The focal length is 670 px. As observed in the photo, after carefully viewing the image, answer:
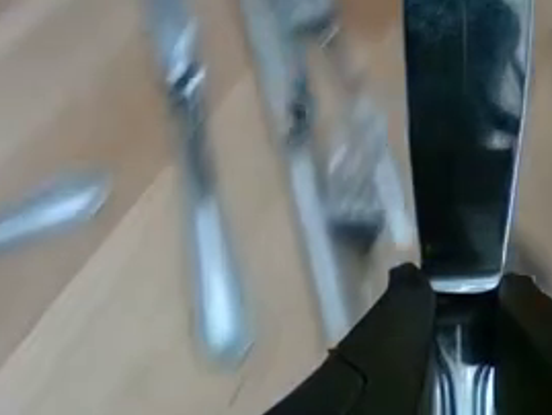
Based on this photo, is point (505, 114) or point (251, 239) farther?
point (251, 239)

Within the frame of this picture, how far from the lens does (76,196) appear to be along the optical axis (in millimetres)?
272

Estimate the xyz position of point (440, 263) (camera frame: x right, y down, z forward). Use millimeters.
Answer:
(23, 8, 92)

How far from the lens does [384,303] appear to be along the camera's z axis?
92mm

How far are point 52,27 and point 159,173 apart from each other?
0.268 ft

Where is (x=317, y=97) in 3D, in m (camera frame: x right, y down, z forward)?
(0.021, -0.054, 0.329)

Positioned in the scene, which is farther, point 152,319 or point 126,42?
point 126,42

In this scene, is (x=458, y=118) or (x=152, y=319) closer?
(x=458, y=118)

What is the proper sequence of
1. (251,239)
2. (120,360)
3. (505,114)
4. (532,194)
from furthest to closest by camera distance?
(532,194) > (251,239) > (120,360) > (505,114)

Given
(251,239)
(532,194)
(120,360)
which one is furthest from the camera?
(532,194)

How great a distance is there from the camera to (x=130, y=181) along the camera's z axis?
282 mm

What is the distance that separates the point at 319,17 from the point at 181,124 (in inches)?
4.13

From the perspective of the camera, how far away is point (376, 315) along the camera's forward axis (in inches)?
3.43

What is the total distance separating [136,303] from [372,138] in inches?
5.46

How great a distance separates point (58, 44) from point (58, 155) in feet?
0.180

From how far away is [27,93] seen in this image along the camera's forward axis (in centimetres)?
28.7

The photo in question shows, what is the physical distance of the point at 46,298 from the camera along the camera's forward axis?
0.253 metres

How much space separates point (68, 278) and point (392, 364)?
206mm

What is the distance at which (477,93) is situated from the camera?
0.284 ft

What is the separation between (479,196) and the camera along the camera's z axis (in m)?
0.089

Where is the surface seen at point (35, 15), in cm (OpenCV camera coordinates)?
(-10.3, -8.4, 30.4)

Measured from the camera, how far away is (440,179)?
9.0cm

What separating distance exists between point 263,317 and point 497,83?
19.9 centimetres
